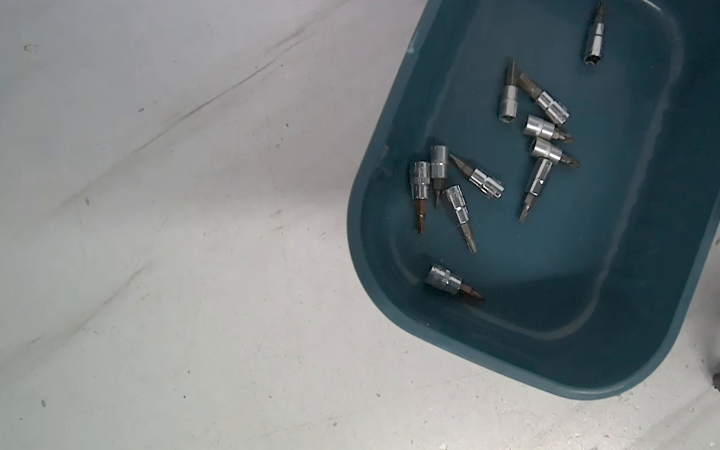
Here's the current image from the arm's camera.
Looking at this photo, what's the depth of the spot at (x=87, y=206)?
Maybe 24.6 centimetres.

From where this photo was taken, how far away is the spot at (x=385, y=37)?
Looks like 24.0 centimetres.

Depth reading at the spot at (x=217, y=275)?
Around 24.0 centimetres.

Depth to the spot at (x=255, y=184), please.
24.1 centimetres or so.

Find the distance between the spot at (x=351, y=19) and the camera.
About 24.2 centimetres.

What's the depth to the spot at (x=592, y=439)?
Somewhere near 21.9 centimetres.

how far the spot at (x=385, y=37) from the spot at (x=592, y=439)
26.2 centimetres or so.

